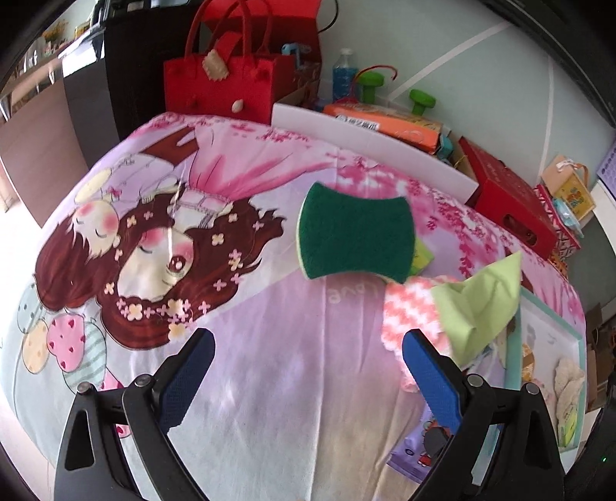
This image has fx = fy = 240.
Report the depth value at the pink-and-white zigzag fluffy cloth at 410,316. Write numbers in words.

Eighteen centimetres.

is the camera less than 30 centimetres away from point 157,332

Yes.

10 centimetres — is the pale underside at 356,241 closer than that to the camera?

No.

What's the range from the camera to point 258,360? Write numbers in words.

Seventeen centimetres.

